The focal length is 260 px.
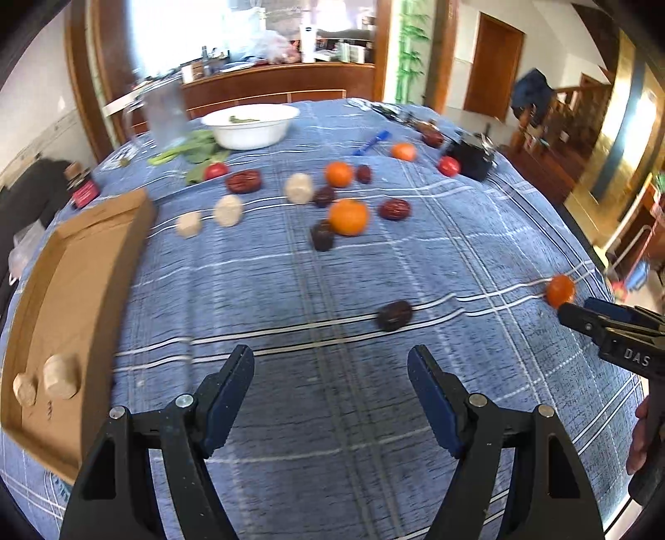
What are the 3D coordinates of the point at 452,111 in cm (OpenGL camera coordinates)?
(190.4, 264.5, -305.3)

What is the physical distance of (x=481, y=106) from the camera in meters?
3.14

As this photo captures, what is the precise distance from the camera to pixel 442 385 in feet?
0.25

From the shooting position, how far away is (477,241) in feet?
0.76

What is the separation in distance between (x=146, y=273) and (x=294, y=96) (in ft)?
2.80

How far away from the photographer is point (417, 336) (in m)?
0.17

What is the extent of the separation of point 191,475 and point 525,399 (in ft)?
0.67

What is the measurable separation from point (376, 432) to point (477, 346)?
9.7 centimetres

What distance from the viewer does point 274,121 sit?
30.0cm

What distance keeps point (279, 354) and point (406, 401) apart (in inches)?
3.49

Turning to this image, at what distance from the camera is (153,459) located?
10.7 cm

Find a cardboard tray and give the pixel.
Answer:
(79, 291)

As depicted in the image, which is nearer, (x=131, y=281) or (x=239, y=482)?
(x=239, y=482)

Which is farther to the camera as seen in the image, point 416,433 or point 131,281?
point 131,281

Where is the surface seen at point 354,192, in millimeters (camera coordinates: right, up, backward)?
(26, 97, -274)

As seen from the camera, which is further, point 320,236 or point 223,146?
point 223,146

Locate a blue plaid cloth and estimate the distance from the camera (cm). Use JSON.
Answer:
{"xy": [291, 291], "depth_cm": 19.4}

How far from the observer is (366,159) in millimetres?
298

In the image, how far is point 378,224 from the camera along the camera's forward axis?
0.24 meters

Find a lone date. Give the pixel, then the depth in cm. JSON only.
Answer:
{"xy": [394, 316], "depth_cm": 16.6}
